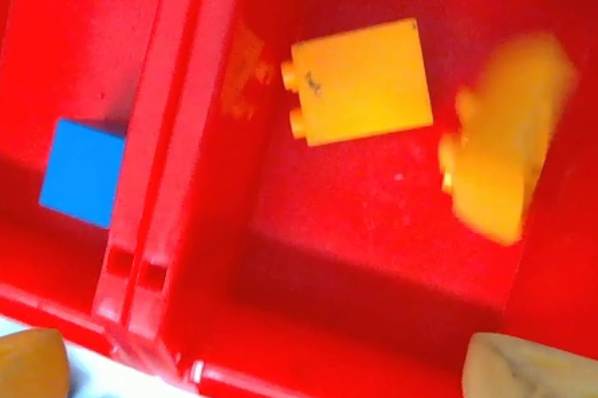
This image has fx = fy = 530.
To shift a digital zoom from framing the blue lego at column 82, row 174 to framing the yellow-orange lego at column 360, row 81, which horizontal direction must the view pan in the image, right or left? right
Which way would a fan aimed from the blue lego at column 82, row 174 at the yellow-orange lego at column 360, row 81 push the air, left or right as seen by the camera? right
